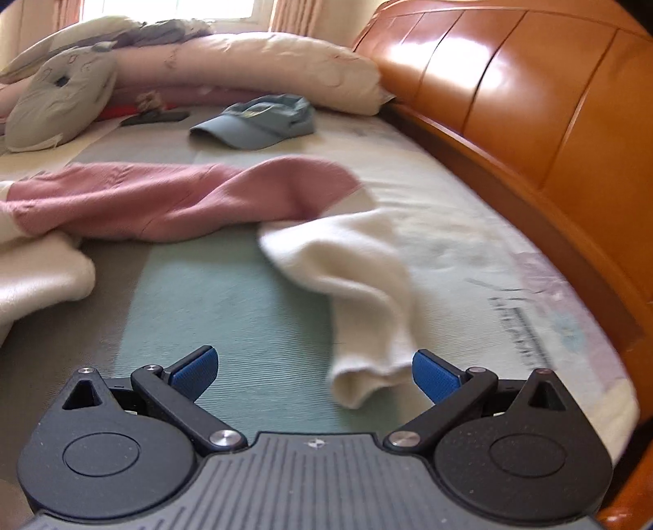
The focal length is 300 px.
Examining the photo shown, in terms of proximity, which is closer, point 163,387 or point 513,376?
point 163,387

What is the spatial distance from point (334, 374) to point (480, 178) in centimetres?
50.0

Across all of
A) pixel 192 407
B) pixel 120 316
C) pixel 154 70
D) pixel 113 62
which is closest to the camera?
pixel 192 407

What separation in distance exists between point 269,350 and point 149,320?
85 mm

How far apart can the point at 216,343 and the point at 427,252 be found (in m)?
0.214

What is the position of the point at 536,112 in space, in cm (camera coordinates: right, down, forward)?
(37.1, -28.3, 35.1)

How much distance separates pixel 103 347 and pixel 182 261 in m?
0.096

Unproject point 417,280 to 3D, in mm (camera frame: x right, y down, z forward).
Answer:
(86, 1, 249)

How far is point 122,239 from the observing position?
23.3 centimetres

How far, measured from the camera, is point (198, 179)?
0.284 m

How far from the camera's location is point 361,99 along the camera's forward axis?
2.316ft

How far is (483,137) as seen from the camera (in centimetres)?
48.7

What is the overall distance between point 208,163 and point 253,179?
165 mm

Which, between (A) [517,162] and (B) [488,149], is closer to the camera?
(A) [517,162]

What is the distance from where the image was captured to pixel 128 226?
22.5 centimetres

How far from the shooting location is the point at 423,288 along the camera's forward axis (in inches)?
9.54

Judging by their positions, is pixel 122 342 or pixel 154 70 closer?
pixel 122 342

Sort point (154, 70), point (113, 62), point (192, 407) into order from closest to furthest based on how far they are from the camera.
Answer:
point (192, 407), point (113, 62), point (154, 70)

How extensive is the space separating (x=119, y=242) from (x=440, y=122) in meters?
0.708

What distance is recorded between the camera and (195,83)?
624mm

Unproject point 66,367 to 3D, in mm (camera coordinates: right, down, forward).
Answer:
(-159, 56, 137)

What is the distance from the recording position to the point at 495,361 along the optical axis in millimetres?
190

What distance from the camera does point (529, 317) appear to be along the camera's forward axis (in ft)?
0.764
